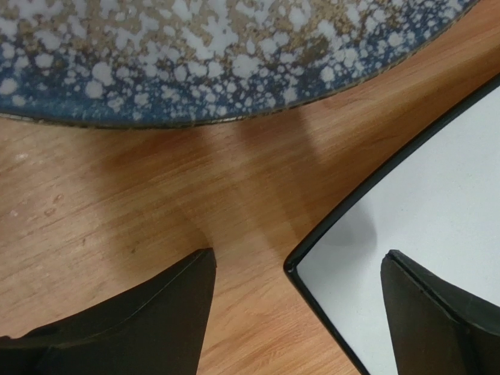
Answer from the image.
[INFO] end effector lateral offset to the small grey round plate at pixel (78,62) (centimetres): 5.6 to the left
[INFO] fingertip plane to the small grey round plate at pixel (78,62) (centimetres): 1.1
